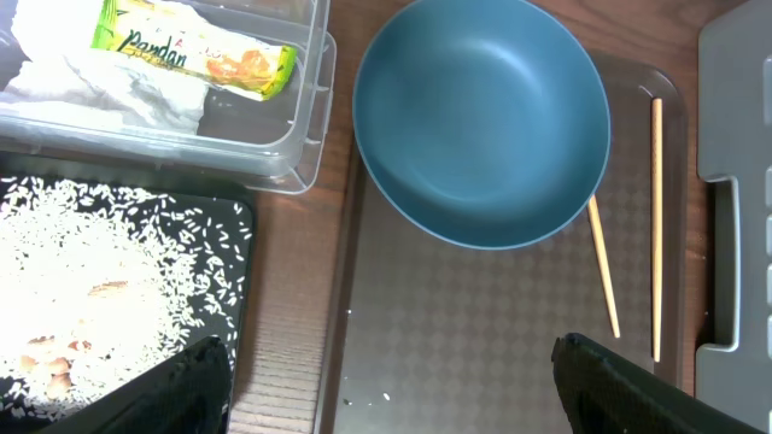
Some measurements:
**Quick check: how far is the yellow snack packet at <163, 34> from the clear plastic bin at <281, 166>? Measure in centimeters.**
Approximately 13.2 cm

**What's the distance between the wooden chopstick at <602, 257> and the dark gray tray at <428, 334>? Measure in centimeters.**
Approximately 17.0 cm

